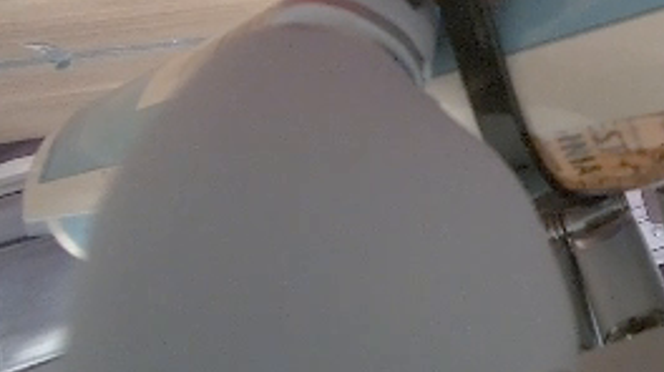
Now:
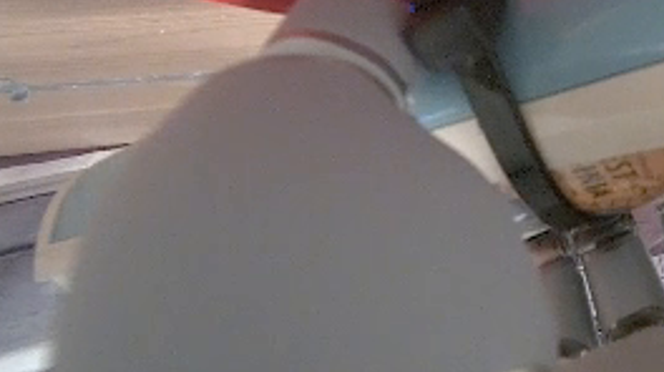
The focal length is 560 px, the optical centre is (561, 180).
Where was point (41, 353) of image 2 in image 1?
hidden
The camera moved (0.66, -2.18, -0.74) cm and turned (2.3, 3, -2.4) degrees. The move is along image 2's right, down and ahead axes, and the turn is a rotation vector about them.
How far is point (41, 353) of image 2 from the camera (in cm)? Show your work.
Match in image 1: hidden, so can't triangulate
Depth by eye ≈ 59.3 cm
